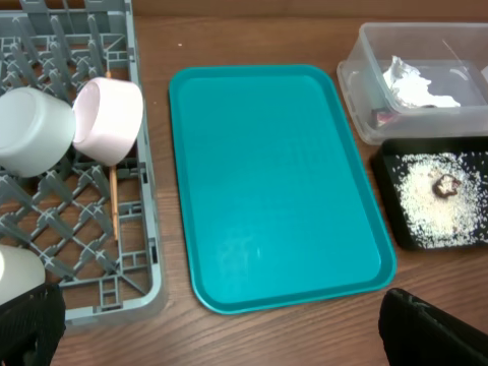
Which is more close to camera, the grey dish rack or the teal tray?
teal tray
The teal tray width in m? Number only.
0.302
